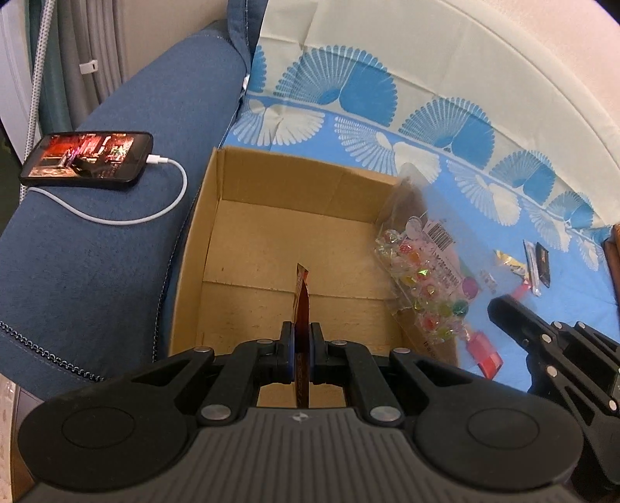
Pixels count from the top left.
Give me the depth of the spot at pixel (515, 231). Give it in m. About 0.605 meters from the camera.
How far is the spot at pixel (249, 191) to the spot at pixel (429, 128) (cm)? Roughly 48.5 centimeters.
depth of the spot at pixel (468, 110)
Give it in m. Maybe 0.545 meters.
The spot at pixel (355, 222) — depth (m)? Around 0.455 meters.
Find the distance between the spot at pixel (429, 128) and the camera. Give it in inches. I'd estimate 23.6 inches.
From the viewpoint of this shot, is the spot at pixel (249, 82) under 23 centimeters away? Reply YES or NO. NO
